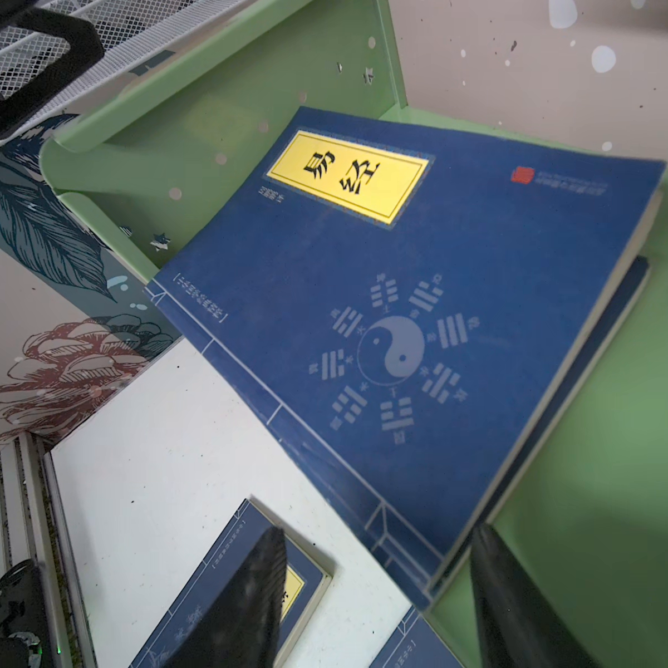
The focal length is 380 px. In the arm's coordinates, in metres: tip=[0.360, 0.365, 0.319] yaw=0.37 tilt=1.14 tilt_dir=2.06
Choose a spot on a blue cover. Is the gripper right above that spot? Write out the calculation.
Blue cover: at (422, 643)
Spot straight below the gripper: (382, 548)
Offset right in the image ≈ -0.034 m, ignoring height (the point only appears right of the landing spot because of the viewpoint)
Offset up in the image ≈ -0.021 m
Image right, in the arm's axes = (cos(yaw), sin(yaw)) = (cos(0.37), sin(0.37)) = (0.932, 0.362)
Image up, in the arm's axes = (-sin(yaw), cos(yaw)) = (-0.362, 0.932)
Move = offset right × image right + offset up × image up = -0.034 × (0.932, 0.362) + (-0.021) × (-0.362, 0.932) = (-0.024, -0.032) m
Target = tip + move = (0.360, 0.365) + (-0.024, -0.032) = (0.336, 0.333) m
Distance to move = √((-0.024)² + (-0.032)²) = 0.040 m
Lined up (within 0.02 m)? 0.040 ≥ 0.02, so no
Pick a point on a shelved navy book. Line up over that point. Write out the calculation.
Shelved navy book: at (393, 288)
Spot straight below the gripper: (382, 548)
Offset right in the image ≈ 0.008 m
Offset up in the image ≈ 0.076 m
Image right, in the arm's axes = (cos(yaw), sin(yaw)) = (cos(0.37), sin(0.37)) = (0.932, 0.362)
Image up, in the arm's axes = (-sin(yaw), cos(yaw)) = (-0.362, 0.932)
Move = offset right × image right + offset up × image up = 0.008 × (0.932, 0.362) + 0.076 × (-0.362, 0.932) = (-0.020, 0.074) m
Target = tip + move = (0.360, 0.365) + (-0.020, 0.074) = (0.340, 0.439) m
Distance to move = √((-0.020)² + 0.074²) = 0.077 m
Lined up already (within 0.02 m)? 0.077 ≥ 0.02, so no
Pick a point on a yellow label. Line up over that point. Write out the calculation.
Yellow label: at (359, 177)
Spot straight below the gripper: (382, 548)
Offset right in the image ≈ -0.004 m
Offset up in the image ≈ 0.137 m
Image right, in the arm's axes = (cos(yaw), sin(yaw)) = (cos(0.37), sin(0.37)) = (0.932, 0.362)
Image up, in the arm's axes = (-sin(yaw), cos(yaw)) = (-0.362, 0.932)
Move = offset right × image right + offset up × image up = -0.004 × (0.932, 0.362) + 0.137 × (-0.362, 0.932) = (-0.053, 0.126) m
Target = tip + move = (0.360, 0.365) + (-0.053, 0.126) = (0.307, 0.491) m
Distance to move = √((-0.053)² + 0.126²) = 0.137 m
Lined up already (within 0.02 m)? 0.137 ≥ 0.02, so no
